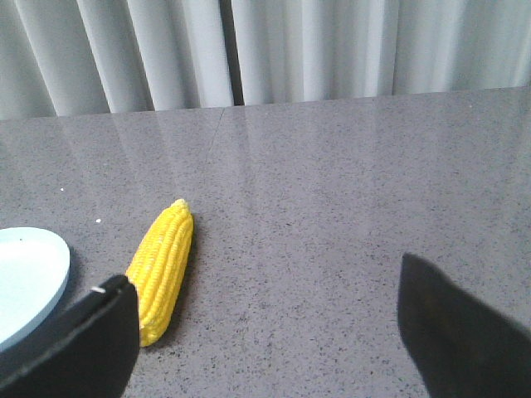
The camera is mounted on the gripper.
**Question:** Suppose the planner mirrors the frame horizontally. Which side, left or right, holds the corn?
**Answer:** Right

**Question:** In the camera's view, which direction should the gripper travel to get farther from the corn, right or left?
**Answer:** Right

